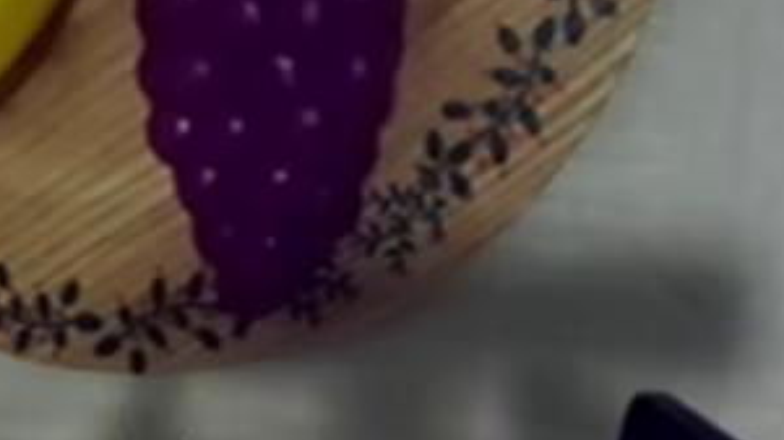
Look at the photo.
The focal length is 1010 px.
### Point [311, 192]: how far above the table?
0.044 metres

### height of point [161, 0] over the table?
0.049 metres

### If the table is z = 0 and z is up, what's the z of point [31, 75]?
0.000 metres

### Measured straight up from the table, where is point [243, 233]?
0.043 metres

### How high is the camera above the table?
0.287 metres

